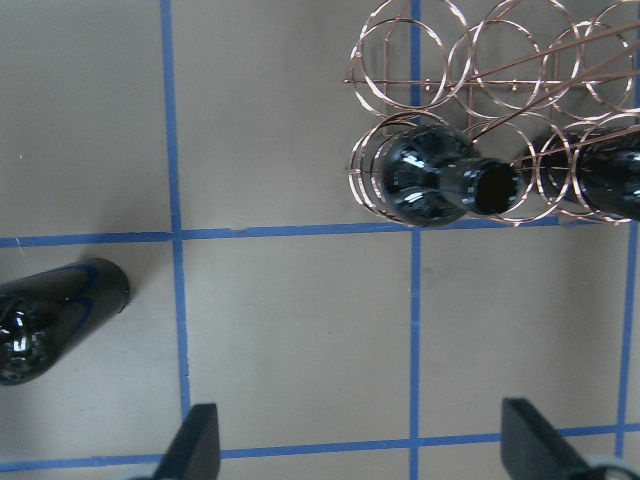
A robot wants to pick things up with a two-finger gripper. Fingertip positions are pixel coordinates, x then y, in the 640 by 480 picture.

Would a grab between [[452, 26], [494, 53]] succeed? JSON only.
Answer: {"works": true}

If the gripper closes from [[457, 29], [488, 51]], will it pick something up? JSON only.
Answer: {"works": true}

